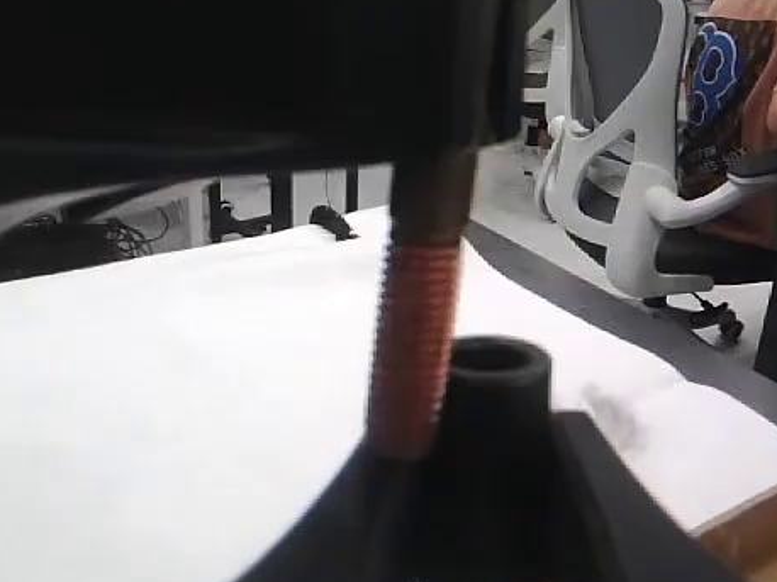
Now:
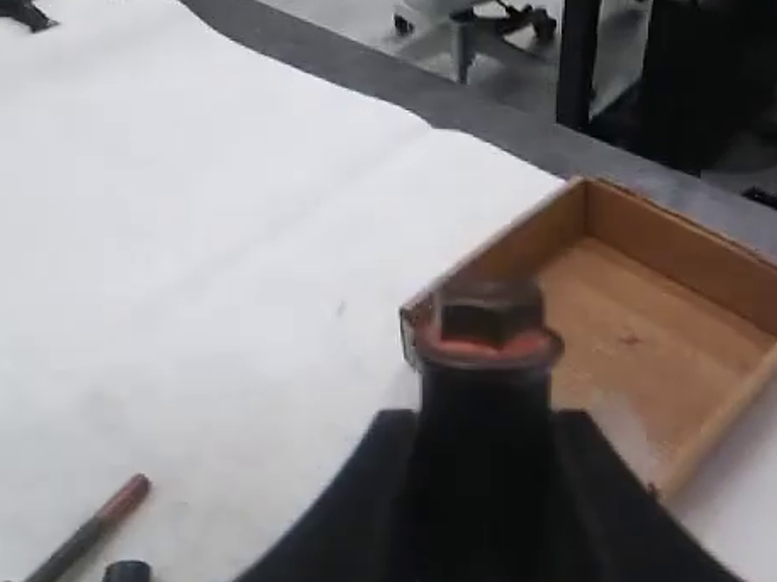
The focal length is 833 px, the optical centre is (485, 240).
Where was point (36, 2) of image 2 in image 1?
[346, 218]
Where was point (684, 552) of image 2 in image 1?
on the gripper
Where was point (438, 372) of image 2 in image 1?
moved
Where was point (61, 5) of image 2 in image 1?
[358, 225]
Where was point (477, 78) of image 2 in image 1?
hidden
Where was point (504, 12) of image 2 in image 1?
[699, 306]
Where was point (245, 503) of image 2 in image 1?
out of view
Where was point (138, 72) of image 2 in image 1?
hidden
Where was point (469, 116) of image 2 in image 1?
[723, 377]
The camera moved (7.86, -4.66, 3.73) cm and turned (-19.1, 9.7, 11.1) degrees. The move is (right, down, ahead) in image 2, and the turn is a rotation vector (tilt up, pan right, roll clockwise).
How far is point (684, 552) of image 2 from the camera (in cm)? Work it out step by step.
Match in image 1: it moves with the camera, so can't triangulate
Estimated depth ≈ 8.1 cm
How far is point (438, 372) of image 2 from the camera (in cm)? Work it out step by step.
Match in image 1: it moved, so can't triangulate
Estimated depth ≈ 10.3 cm
